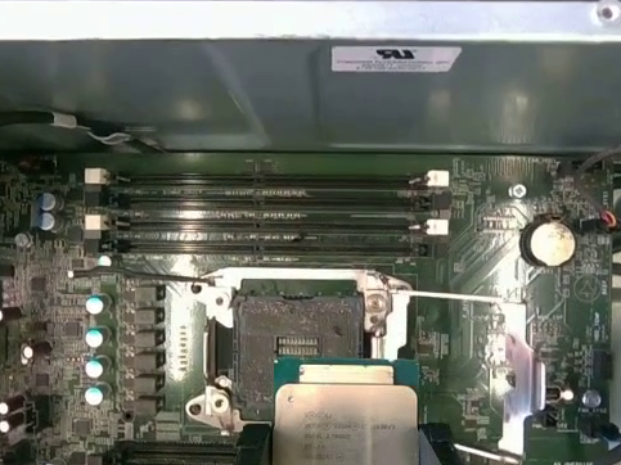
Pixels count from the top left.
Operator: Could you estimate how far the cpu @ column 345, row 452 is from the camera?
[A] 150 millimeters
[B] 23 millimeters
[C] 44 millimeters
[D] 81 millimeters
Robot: A
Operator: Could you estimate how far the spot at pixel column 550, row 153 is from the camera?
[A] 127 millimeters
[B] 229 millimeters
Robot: B
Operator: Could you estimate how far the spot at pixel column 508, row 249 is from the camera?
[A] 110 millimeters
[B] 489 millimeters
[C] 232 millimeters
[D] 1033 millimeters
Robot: C
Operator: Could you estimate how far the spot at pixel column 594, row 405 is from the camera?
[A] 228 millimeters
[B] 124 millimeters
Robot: A
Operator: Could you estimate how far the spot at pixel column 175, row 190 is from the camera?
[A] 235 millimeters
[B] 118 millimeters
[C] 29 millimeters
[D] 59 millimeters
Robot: A
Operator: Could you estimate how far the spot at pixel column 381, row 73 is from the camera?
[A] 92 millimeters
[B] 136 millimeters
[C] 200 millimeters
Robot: B
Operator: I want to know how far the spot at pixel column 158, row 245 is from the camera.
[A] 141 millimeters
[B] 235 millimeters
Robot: B
